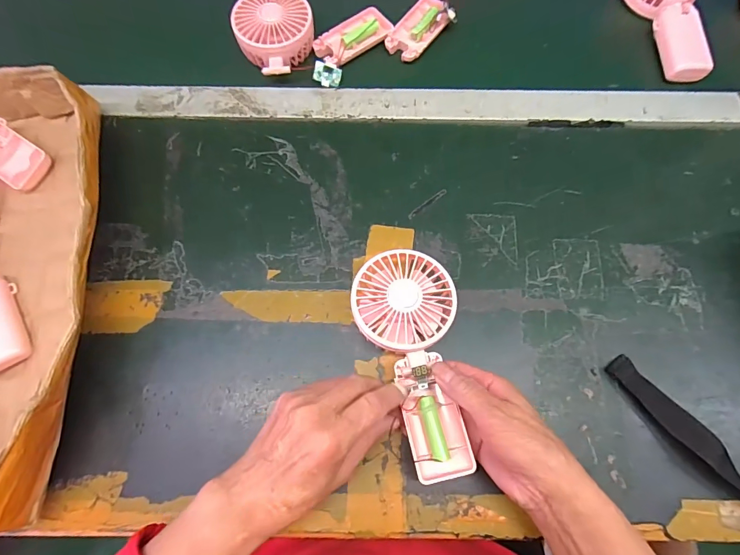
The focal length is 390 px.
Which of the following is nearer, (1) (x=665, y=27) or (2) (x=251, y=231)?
(2) (x=251, y=231)

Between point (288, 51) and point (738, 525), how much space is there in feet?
1.970

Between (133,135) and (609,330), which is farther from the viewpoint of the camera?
(133,135)

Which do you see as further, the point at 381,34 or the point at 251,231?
the point at 381,34

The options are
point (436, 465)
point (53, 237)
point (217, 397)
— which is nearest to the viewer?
point (436, 465)

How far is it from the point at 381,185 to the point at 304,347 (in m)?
0.185

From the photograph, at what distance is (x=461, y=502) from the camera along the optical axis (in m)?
0.313

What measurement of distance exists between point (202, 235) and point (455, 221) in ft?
0.842

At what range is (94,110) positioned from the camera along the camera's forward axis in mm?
385

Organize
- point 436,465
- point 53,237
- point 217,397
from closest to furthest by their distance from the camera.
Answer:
point 436,465
point 217,397
point 53,237

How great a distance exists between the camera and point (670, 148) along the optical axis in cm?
42.6

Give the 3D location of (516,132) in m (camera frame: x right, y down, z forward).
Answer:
(0.162, -0.161, 0.427)

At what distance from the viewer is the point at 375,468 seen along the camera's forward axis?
0.321 meters

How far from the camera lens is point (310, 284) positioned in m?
0.372

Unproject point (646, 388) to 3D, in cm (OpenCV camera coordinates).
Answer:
(24.1, 9.7, 33.7)

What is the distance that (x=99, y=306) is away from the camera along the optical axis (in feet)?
1.181

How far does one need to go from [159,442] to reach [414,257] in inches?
10.49

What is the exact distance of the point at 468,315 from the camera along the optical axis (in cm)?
36.6

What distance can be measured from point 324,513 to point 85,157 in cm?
36.9

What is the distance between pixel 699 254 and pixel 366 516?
40.0 cm

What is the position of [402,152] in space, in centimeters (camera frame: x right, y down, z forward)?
(3.5, -13.6, 41.8)

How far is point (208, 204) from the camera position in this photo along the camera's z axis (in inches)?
15.68

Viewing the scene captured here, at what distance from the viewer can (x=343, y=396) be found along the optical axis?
10.71 inches
